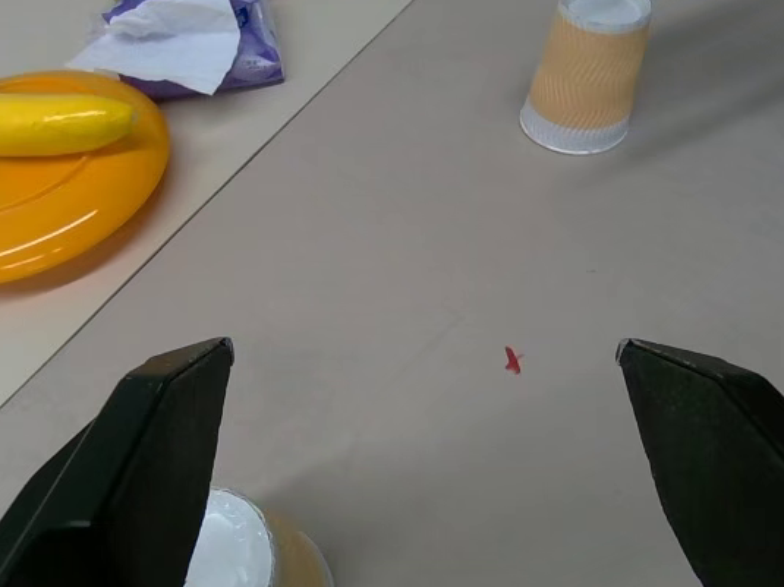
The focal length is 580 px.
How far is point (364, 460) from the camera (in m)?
0.273
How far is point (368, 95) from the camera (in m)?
0.428
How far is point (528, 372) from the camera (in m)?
0.293
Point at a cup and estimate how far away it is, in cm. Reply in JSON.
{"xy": [578, 107], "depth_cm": 35.7}
